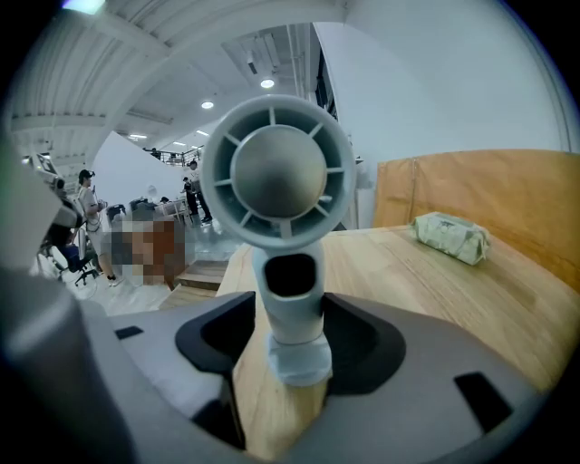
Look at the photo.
- the spot at pixel (380, 291) distance to camera: 15.7 centimeters.
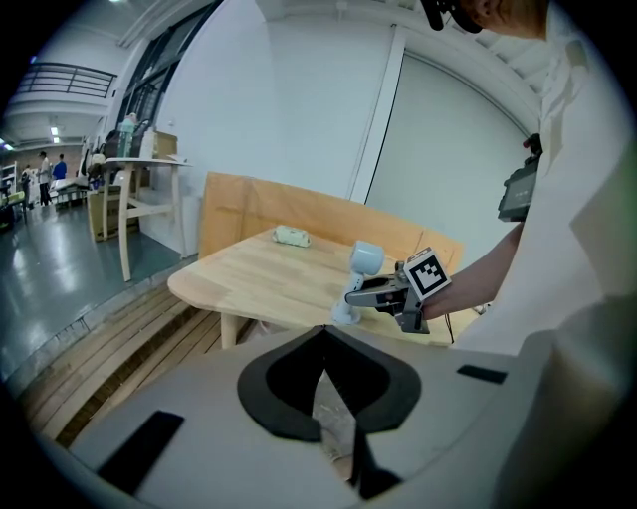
- the spot at pixel (268, 302) distance to camera: 30.9 centimeters.
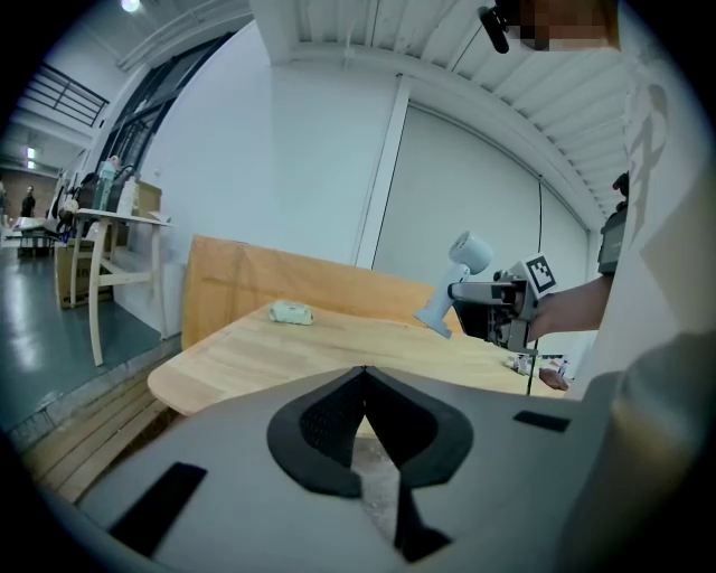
- the spot at pixel (423, 262) distance to camera: 118.4 centimeters.
